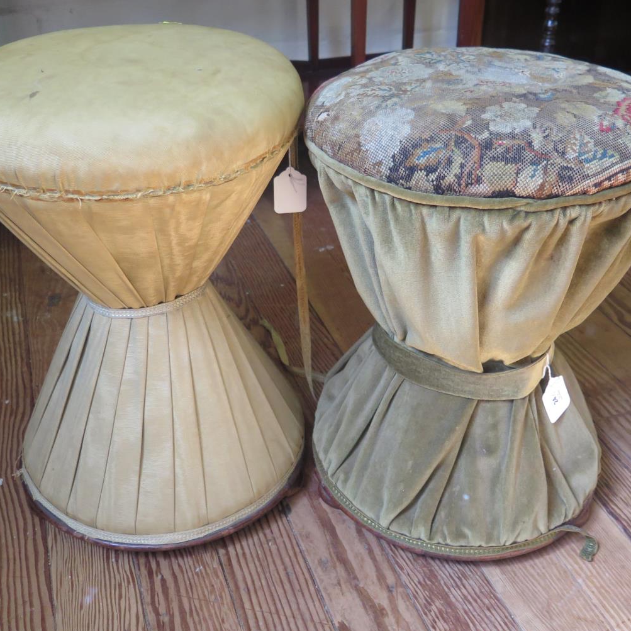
Q: Please report the distance between the lens and the stool wooden base rim @ (173, 536).
A: About 114.8 centimeters.
Q: Please report the distance between the lens and the floral needlework seat top.
A: About 96.7 centimeters.
Q: Please report the distance between the lens and the cream silk upholstered stool @ (138, 266).
A: About 105.0 centimeters.
Q: Please report the distance between the lens and the spot at pixel (465, 282).
A: About 98.5 centimeters.
